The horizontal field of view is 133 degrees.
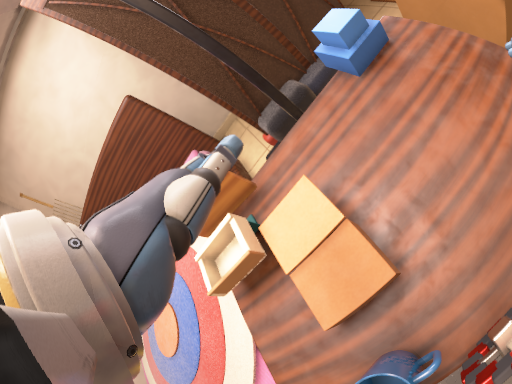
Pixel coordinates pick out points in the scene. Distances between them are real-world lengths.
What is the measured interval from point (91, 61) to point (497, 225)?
99.61 inches

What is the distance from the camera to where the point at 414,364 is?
0.538 feet

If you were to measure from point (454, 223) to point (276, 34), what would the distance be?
1425 mm

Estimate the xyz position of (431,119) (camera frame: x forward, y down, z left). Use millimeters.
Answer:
(275, -122, -295)

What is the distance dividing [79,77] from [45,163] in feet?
3.45

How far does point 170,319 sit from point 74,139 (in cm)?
201.1

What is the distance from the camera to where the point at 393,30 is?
14.13 inches

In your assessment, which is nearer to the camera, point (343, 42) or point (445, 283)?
point (445, 283)

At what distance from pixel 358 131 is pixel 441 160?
168 mm

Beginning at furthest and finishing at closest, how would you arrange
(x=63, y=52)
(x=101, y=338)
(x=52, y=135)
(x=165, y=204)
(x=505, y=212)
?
(x=52, y=135) → (x=63, y=52) → (x=505, y=212) → (x=165, y=204) → (x=101, y=338)

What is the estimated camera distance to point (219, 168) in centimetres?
11.8

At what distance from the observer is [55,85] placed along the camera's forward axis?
130.8cm

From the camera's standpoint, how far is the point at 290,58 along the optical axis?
1296 millimetres

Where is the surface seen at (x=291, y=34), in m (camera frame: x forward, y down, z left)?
(1.185, -1.036, -0.233)

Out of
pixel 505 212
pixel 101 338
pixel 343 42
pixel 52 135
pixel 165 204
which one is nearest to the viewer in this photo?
pixel 101 338

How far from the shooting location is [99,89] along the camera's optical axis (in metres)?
1.58

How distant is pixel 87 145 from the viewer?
71.88 inches

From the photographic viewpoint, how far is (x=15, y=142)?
1317 mm

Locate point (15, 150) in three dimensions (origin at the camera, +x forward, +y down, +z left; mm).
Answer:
(1355, -458, 2653)

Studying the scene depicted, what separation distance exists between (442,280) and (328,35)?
0.49m

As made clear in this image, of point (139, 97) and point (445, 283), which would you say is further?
point (139, 97)

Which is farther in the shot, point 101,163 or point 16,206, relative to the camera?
point 16,206

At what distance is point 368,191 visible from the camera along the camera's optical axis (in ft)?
1.10
